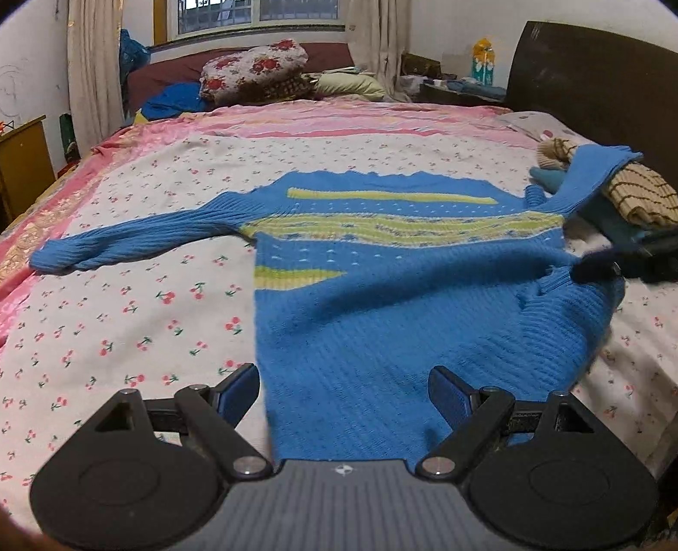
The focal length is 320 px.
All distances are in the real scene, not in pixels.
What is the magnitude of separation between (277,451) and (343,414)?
0.151 ft

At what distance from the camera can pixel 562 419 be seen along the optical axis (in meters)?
0.077

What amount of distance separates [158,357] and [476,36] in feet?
7.996

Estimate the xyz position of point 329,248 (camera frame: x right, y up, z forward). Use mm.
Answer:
(-9, 25, 297)

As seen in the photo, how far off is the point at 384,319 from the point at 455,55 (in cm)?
246.6

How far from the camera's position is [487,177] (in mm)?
542

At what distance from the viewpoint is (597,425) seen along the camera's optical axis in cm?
6.1

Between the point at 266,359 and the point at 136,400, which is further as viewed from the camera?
the point at 266,359

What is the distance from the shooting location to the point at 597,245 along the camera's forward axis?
1.216 feet

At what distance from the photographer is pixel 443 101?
1.670 m

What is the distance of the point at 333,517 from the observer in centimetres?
4.4

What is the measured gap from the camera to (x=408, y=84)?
6.354 feet

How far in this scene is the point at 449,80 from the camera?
5.128 feet

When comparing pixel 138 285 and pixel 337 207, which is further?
pixel 337 207

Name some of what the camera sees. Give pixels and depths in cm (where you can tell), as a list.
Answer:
- wooden desk (21, 159)
- floral pillow (254, 73): 144.3 cm
- dark headboard (600, 95)
- cherry-print bedsheet (146, 306): 24.1 cm
- blue knitted sweater (384, 306): 24.3 cm

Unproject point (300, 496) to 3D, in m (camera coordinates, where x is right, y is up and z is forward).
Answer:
(-0.007, -0.041, 0.049)

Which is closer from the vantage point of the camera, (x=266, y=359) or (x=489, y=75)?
(x=266, y=359)

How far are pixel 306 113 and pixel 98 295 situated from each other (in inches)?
34.16
